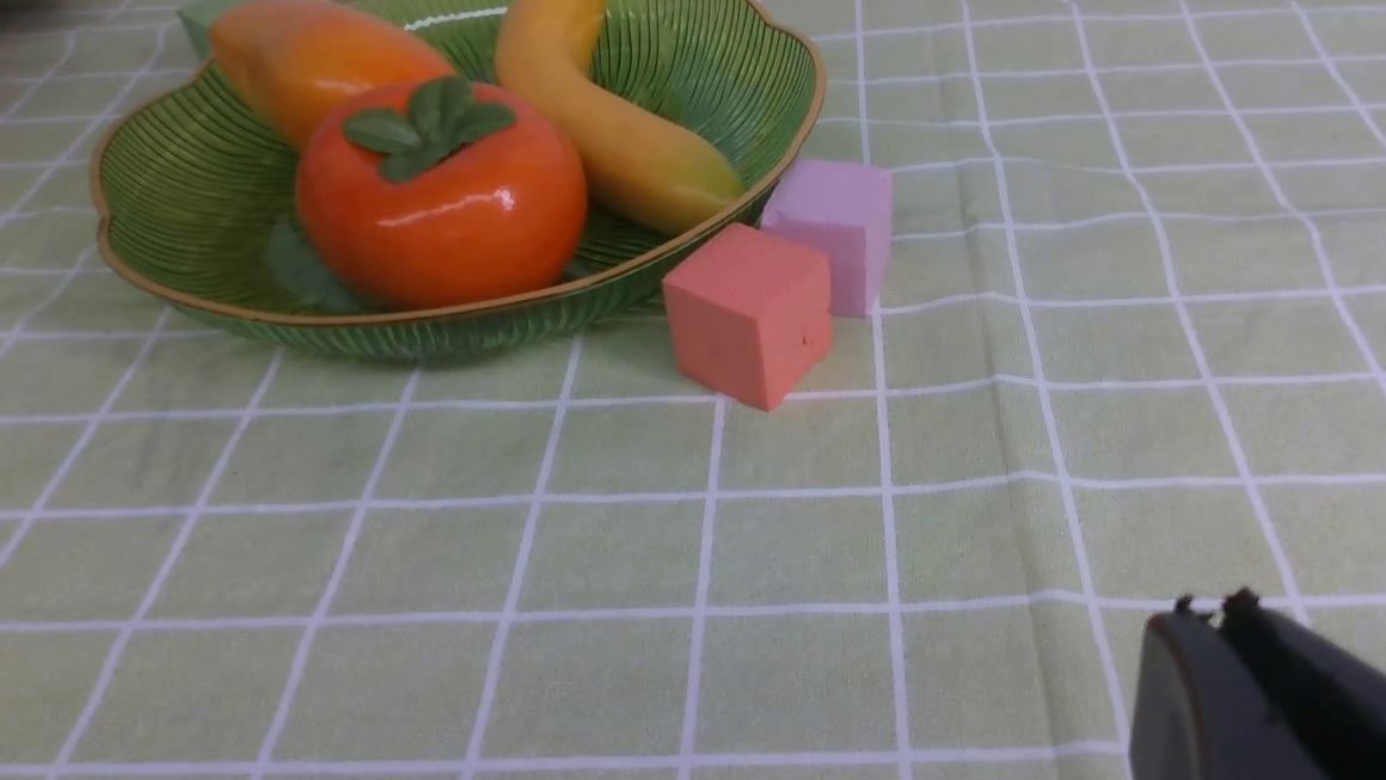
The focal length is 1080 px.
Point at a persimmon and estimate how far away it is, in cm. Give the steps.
Location: (443, 191)
Edge pixels: (298, 213), (582, 172)
Apparent size = sqrt((582 - 298)^2 + (213 - 172)^2) = 287 px
Actual size: about 8.4 cm
Depth = focal length * actual size / apparent size = 1080 * 8.4 / 287 = 31.6 cm
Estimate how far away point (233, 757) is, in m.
0.246
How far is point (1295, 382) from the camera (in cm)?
30.7
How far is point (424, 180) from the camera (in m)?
0.309
